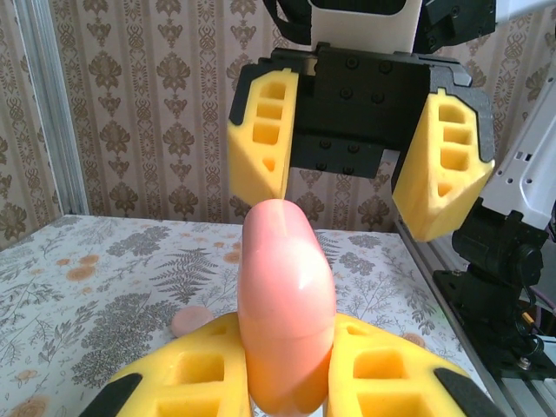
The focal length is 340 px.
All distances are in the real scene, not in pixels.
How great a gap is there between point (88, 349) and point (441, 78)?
1.393 ft

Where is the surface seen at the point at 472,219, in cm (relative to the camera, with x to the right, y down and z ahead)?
(23.1, 1.2, 40.5)

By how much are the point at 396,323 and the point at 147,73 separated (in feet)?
2.083

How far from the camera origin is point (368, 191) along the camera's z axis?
0.720 meters

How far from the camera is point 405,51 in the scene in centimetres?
16.4

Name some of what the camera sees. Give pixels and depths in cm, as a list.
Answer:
- case [287, 314]: 6.4 cm

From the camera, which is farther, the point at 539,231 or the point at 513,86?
the point at 513,86

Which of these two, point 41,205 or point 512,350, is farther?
point 41,205

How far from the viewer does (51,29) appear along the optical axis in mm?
654

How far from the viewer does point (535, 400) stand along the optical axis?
0.334m

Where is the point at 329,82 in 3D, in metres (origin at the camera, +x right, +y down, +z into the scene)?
(0.024, -0.062, 0.167)

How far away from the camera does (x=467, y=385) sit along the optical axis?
2.26 inches

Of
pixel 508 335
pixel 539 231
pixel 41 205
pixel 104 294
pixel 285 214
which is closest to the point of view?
pixel 285 214

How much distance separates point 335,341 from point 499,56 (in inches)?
29.31

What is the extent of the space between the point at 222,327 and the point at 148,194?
750 millimetres

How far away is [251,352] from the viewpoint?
6.9 centimetres

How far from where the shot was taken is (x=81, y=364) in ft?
1.168

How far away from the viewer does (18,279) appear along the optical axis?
49.6 cm
